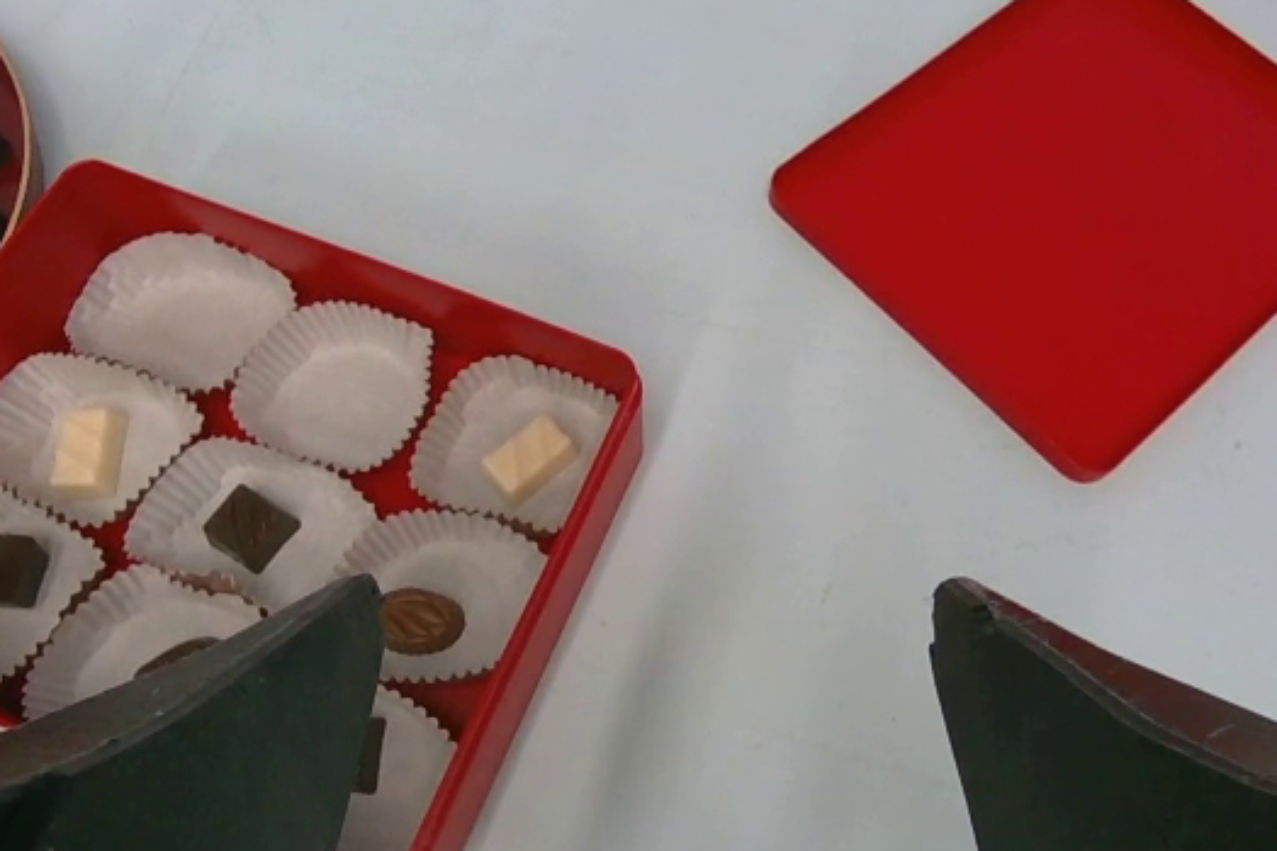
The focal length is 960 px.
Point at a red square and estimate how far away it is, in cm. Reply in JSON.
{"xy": [1090, 198], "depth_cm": 43.8}
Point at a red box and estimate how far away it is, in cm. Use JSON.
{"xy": [100, 205], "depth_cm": 38.3}
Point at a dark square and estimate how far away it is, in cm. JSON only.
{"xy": [3, 567], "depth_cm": 35.3}
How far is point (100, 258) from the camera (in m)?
0.40
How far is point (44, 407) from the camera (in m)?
0.38
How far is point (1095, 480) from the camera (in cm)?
38.6
